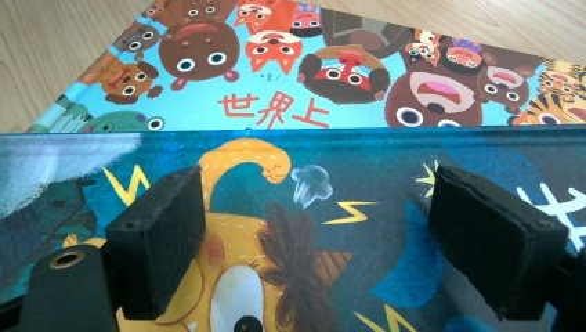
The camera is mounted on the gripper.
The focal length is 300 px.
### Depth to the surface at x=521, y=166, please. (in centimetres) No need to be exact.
11 centimetres

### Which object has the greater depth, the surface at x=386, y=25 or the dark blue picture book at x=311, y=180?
The surface at x=386, y=25

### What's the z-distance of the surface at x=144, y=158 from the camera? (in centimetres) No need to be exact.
12 centimetres

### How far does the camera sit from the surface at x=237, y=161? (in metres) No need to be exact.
0.12 metres

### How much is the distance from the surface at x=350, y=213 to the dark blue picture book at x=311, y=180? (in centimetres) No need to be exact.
2 centimetres

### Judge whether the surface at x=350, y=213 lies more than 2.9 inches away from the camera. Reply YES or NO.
YES

